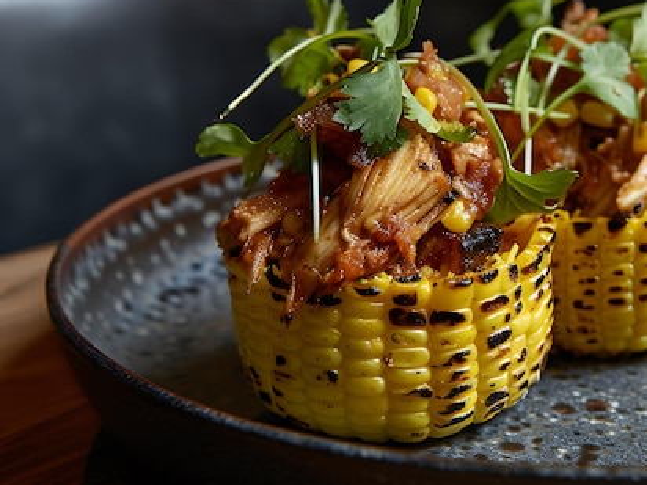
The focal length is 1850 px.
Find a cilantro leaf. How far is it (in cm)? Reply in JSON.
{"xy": [374, 104], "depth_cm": 28.6}
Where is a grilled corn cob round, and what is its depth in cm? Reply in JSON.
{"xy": [402, 344], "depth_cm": 28.8}
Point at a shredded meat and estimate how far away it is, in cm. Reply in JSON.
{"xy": [371, 203], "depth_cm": 29.0}
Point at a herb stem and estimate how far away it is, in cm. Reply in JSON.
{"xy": [288, 57], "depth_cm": 31.1}
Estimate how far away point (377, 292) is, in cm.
28.5
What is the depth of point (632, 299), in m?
0.324
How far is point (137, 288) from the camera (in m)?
0.351
